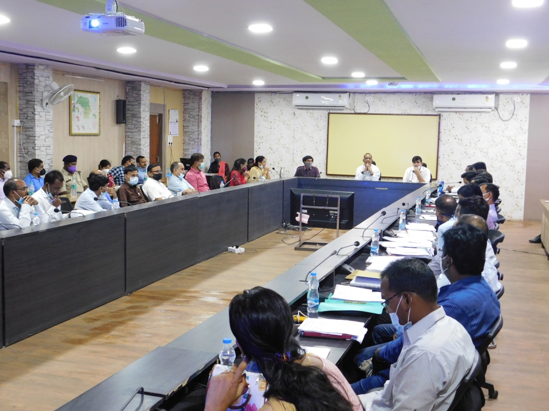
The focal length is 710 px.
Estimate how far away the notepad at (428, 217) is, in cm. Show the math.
Edges: (419, 217), (436, 217)
Actual size ~ 19.1 cm
Size in the image = 436 - 419 = 17 px
Depth = focal length * actual size / size in the image = 710 * 19.1 / 17 = 797.7 cm
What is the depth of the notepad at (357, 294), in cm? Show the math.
Edges: (332, 294), (383, 301)
Actual size ~ 29.0 cm
Size in the image = sqrt((383 - 332)**2 + (301 - 294)**2) = 51 px
Depth = focal length * actual size / size in the image = 710 * 29.0 / 51 = 403.7 cm
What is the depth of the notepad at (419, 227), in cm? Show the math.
Edges: (405, 226), (434, 227)
Actual size ~ 28.1 cm
Size in the image = sqrt((434 - 405)**2 + (227 - 226)**2) = 29 px
Depth = focal length * actual size / size in the image = 710 * 28.1 / 29 = 688.0 cm
